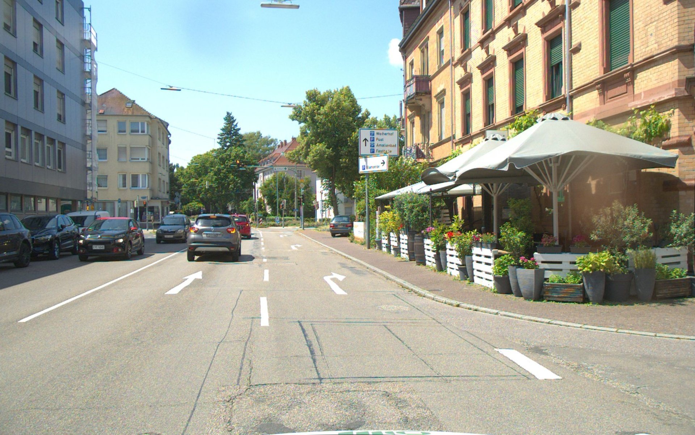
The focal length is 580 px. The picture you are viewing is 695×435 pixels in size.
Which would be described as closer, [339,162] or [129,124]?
[339,162]

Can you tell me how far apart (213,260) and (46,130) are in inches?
652

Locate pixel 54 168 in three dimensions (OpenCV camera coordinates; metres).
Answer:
(-16.65, -2.44, 32.61)

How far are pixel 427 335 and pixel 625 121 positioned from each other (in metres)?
8.77

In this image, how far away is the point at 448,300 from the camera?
11.4m

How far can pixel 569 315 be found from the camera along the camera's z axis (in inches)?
380

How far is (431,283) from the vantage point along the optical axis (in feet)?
45.9

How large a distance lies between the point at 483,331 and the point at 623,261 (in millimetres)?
5380

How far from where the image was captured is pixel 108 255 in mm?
20897

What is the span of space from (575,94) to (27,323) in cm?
1387

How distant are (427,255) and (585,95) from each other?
6.28 meters

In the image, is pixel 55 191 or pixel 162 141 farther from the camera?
pixel 162 141

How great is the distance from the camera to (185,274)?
15843mm

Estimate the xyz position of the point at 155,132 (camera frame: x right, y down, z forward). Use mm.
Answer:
(-23402, -9227, 69108)

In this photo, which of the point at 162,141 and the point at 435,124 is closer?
the point at 435,124

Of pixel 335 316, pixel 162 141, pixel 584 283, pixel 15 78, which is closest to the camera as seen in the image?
pixel 335 316

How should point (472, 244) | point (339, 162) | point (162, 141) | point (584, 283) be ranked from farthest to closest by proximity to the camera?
point (162, 141)
point (339, 162)
point (472, 244)
point (584, 283)

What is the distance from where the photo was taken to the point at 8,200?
27.3 meters

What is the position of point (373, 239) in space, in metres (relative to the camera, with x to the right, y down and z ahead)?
(0.96, 1.11, 27.38)

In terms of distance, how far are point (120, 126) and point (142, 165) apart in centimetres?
483

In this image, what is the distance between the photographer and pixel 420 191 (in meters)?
18.5

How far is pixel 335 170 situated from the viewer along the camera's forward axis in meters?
53.4

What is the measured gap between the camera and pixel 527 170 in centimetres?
1292
